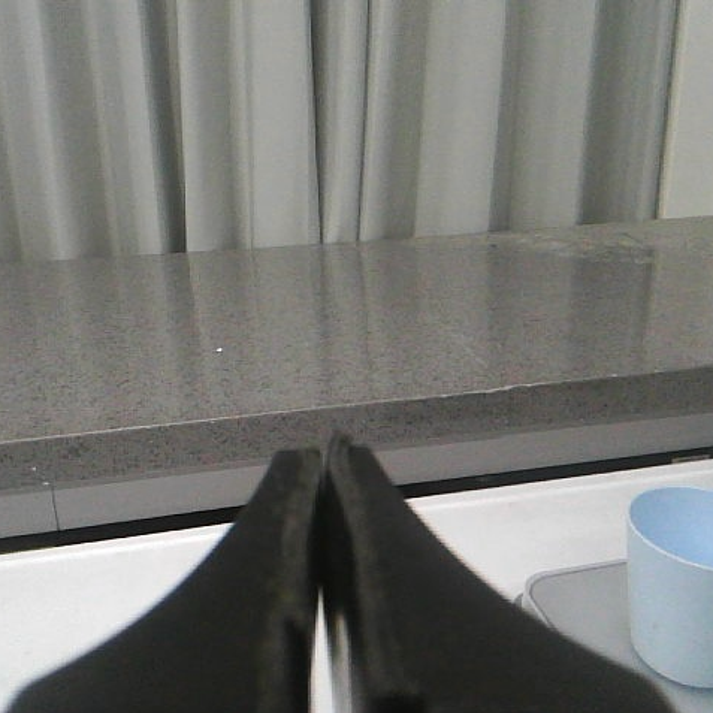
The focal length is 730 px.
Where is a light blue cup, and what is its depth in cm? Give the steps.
Location: (706, 552)
Edge pixels: (707, 491), (707, 686)
Span in the image = 686 - 491 = 195 px
Actual span ≈ 9.8 cm
Depth = focal length * actual span / span in the image = 730 * 9.8 / 195 = 36.7 cm
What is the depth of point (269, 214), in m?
1.164
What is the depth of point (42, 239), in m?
1.125
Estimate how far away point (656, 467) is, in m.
0.670
